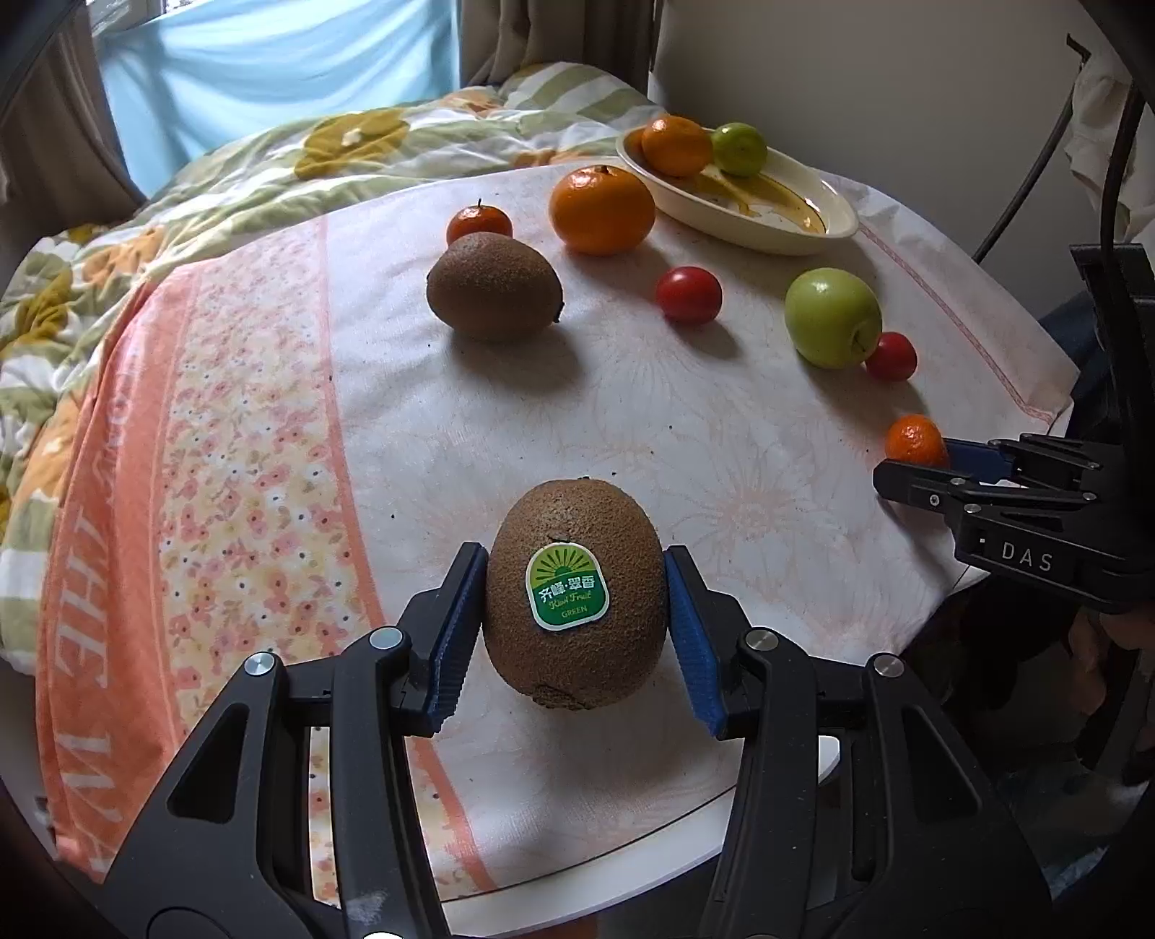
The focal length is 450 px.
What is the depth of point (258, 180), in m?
0.622
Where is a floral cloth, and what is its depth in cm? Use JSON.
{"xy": [405, 434], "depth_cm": 17.2}
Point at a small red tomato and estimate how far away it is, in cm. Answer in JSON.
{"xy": [688, 295], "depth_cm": 20.1}
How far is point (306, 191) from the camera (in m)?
0.585
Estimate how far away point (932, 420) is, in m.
0.203
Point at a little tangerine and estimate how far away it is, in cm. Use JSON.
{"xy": [478, 222], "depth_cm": 21.3}
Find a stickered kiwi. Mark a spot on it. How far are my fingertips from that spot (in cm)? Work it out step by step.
Where the fingertips would meet: at (574, 557), depth: about 13.1 cm
Stickered kiwi: at (576, 604), depth: about 9.2 cm
Ahead = object depth - fingertip depth = 9.2 - 13.1 = -3.9 cm
Right of the fingertips: about 0.0 cm
Down from the fingertips: about 0.0 cm
Total distance = sqrt(ahead^2 + right^2 + down^2) = sqrt((-3.9)^2 + 0.0^2 + 0.0^2) = 3.9 cm
